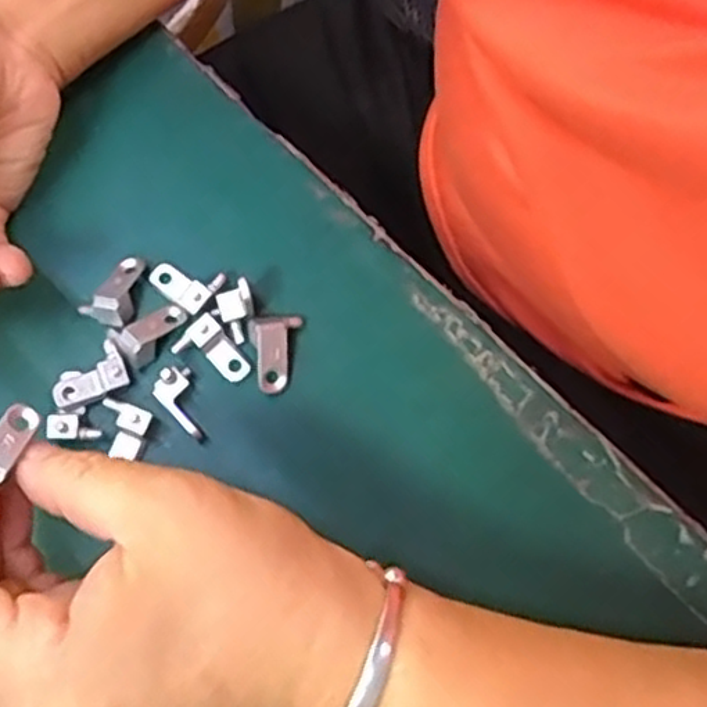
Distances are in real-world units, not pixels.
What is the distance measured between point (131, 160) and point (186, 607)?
0.171 metres

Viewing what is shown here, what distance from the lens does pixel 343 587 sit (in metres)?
0.215

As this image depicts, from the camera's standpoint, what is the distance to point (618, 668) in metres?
0.231

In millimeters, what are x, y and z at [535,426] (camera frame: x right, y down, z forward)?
(59, 23, 290)

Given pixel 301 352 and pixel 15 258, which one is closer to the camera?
pixel 15 258

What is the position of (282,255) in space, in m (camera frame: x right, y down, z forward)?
(-0.025, -0.034, 0.298)

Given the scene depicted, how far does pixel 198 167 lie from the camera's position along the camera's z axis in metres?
0.304

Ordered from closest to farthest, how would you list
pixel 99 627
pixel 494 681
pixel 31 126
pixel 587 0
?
pixel 99 627, pixel 494 681, pixel 587 0, pixel 31 126

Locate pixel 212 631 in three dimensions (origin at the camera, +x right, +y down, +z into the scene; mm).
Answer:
(-31, 61, 194)

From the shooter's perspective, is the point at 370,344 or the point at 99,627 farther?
the point at 370,344

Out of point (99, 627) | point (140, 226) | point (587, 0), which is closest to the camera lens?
point (99, 627)

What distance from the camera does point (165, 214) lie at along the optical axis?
299 mm

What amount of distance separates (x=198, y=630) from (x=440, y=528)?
10.8 centimetres

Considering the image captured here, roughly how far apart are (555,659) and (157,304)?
0.160 meters

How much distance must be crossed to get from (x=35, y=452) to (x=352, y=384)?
105mm

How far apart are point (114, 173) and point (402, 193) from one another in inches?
6.06

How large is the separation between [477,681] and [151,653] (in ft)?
0.253

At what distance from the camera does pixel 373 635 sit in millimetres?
211

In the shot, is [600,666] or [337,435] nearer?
[600,666]

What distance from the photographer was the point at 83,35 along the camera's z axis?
27.9 centimetres

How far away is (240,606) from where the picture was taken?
0.650 feet

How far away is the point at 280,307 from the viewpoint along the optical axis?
0.293m

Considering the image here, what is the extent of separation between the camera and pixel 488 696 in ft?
0.697
